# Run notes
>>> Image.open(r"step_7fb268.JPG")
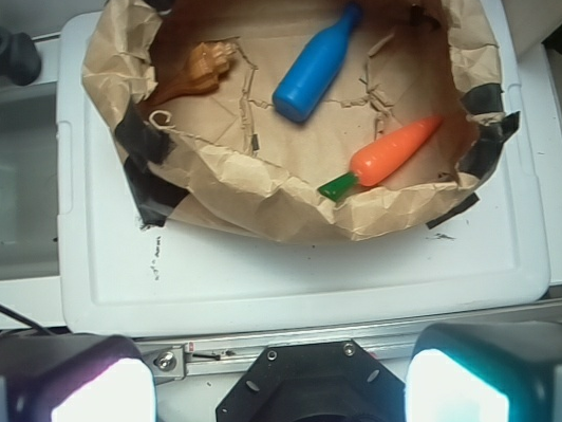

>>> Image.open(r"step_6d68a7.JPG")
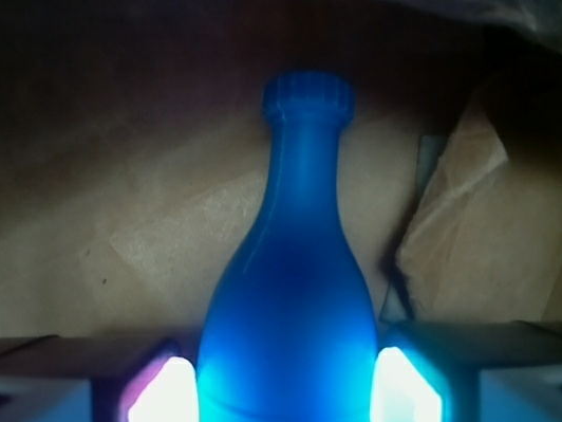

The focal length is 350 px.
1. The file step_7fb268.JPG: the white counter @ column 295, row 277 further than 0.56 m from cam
No
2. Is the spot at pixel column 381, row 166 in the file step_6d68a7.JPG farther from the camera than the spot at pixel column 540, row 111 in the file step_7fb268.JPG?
No
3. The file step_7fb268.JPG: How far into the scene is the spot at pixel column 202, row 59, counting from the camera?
0.280 m
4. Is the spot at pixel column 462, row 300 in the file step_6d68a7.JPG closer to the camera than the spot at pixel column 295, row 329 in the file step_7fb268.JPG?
Yes
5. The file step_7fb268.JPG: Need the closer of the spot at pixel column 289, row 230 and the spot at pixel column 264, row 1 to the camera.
The spot at pixel column 289, row 230
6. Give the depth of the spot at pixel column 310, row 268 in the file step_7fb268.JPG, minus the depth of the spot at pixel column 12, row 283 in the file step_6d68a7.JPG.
0.215 m
